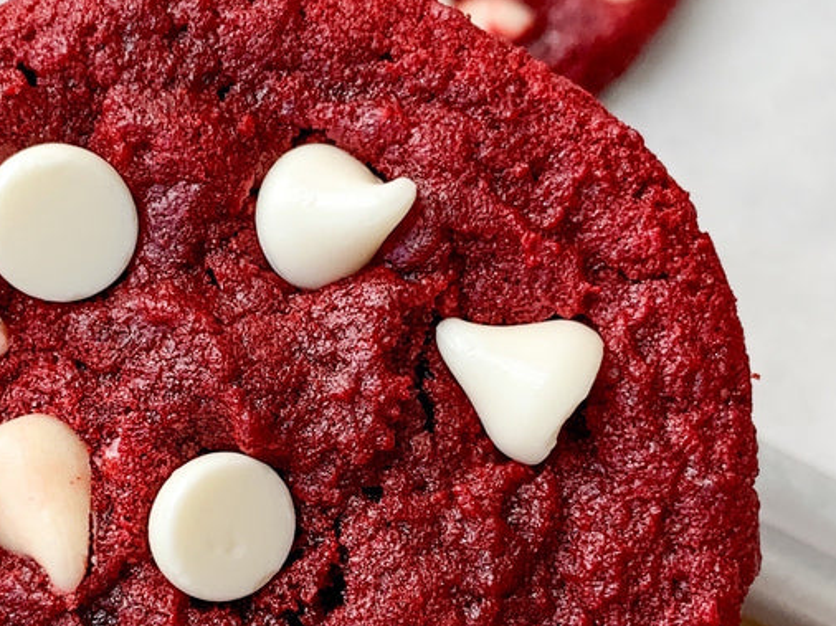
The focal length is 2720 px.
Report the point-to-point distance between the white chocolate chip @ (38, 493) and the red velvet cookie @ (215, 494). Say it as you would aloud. One centimetre.
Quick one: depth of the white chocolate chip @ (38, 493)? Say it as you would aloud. Eighteen centimetres.
